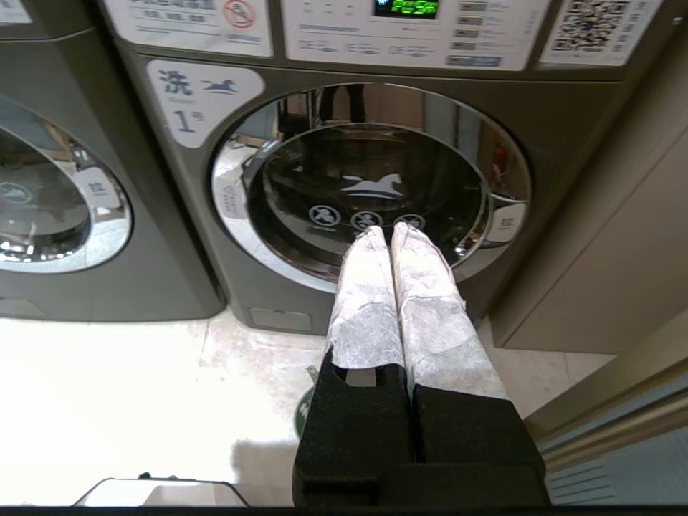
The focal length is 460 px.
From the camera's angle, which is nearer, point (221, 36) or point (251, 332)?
point (221, 36)

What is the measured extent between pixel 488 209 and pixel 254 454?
0.792m

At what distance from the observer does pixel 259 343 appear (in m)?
1.265

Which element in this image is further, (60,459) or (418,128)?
(60,459)

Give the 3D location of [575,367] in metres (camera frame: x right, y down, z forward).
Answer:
(0.629, 0.295, 1.242)

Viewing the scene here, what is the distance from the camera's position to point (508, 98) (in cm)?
58.0

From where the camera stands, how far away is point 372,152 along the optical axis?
68.0 centimetres

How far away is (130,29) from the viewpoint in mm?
541

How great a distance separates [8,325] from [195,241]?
684 millimetres

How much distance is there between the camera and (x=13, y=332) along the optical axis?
4.174 ft

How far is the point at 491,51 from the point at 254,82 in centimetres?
28.3

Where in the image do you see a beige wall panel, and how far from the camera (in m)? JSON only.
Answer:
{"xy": [679, 180], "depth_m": 0.668}

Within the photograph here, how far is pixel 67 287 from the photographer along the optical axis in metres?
1.104

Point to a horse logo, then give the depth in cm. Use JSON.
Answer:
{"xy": [380, 186], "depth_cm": 74.0}

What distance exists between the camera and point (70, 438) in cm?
112.5

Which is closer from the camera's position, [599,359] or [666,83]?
[666,83]

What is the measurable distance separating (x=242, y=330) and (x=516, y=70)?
38.44 inches

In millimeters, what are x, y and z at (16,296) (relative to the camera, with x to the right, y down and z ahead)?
(-804, 94, 1152)

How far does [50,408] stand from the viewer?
45.80 inches
